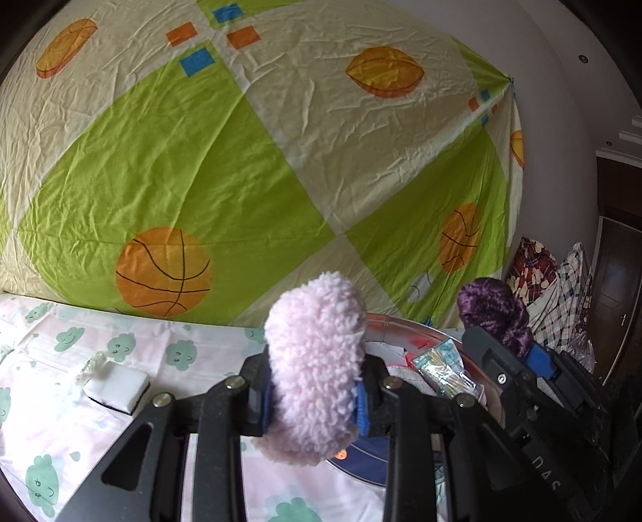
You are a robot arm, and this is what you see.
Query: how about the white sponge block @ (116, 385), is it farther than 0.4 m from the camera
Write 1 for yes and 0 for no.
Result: 0
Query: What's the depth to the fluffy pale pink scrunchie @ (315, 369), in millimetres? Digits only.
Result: 80
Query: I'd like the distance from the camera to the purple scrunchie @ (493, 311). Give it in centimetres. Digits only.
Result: 11.3
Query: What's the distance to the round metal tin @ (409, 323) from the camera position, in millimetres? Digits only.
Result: 383
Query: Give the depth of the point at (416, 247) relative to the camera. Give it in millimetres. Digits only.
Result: 445
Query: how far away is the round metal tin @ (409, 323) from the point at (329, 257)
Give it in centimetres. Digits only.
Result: 17.3
